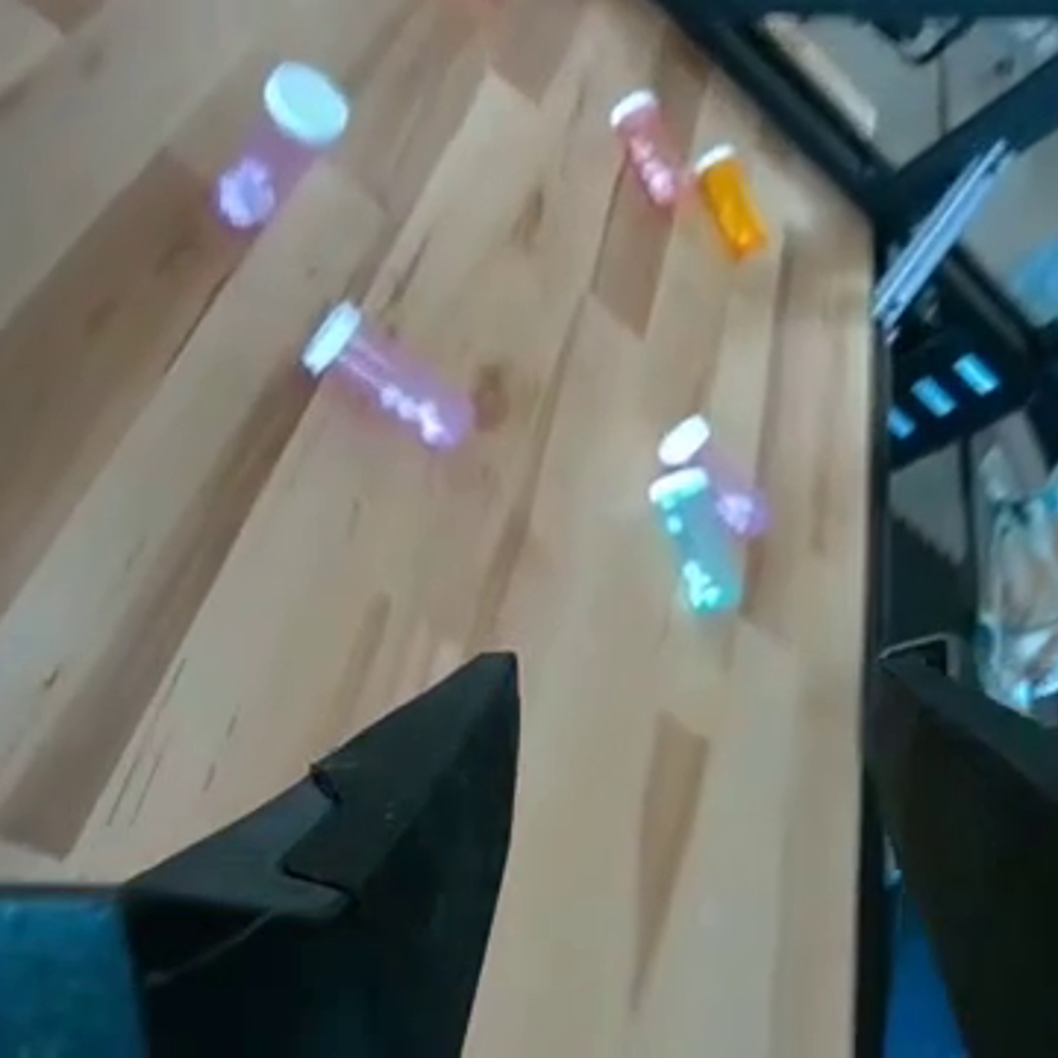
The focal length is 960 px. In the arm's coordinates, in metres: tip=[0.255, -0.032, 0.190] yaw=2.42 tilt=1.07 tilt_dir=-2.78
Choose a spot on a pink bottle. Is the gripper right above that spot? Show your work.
Pink bottle: pixel (348, 351)
Spot straight below the gripper: (142, 924)
Offset right in the image ~ 0.018 m
Offset up in the image ~ 0.196 m
Image right, in the arm's axes = (cos(yaw), sin(yaw)) = (cos(2.42), sin(2.42)) = (-0.751, 0.661)
Image up, in the arm's axes = (-sin(yaw), cos(yaw)) = (-0.661, -0.751)
Move = offset right * image right + offset up * image up = 0.018 * (-0.751, 0.661) + 0.196 * (-0.661, -0.751) = (-0.143, -0.135) m
Target = tip + move = (0.255, -0.032) + (-0.143, -0.135) = (0.112, -0.167) m
Distance to move = sqrt((-0.143)**2 + (-0.135)**2) = 0.197 m
Lined up (within 0.02 m)? 0.197 >= 0.02, so no
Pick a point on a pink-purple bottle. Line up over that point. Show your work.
Pink-purple bottle: pixel (689, 451)
Spot straight below the gripper: (142, 924)
Offset right in the image ~ 0.191 m
Offset up in the image ~ 0.231 m
Image right, in the arm's axes = (cos(yaw), sin(yaw)) = (cos(2.42), sin(2.42)) = (-0.751, 0.661)
Image up, in the arm's axes = (-sin(yaw), cos(yaw)) = (-0.661, -0.751)
Move = offset right * image right + offset up * image up = 0.191 * (-0.751, 0.661) + 0.231 * (-0.661, -0.751) = (-0.296, -0.047) m
Target = tip + move = (0.255, -0.032) + (-0.296, -0.047) = (-0.041, -0.079) m
Distance to move = sqrt((-0.296)**2 + (-0.047)**2) = 0.300 m
Lined up before moving (within 0.02 m)? 0.300 >= 0.02, so no
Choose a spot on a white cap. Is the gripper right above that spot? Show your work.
White cap: pixel (304, 101)
Spot straight below the gripper: (142, 924)
Offset right in the image ~ -0.018 m (measured parallel to the ground, though from here the point appears right of the landing spot)
Offset up in the image ~ 0.314 m
Image right, in the arm's axes = (cos(yaw), sin(yaw)) = (cos(2.42), sin(2.42)) = (-0.751, 0.661)
Image up, in the arm's axes = (-sin(yaw), cos(yaw)) = (-0.661, -0.751)
Move = offset right * image right + offset up * image up = -0.018 * (-0.751, 0.661) + 0.314 * (-0.661, -0.751) = (-0.194, -0.248) m
Target = tip + move = (0.255, -0.032) + (-0.194, -0.248) = (0.061, -0.280) m
Distance to move = sqrt((-0.194)**2 + (-0.248)**2) = 0.315 m
Lined up (within 0.02 m)? 0.315 >= 0.02, so no
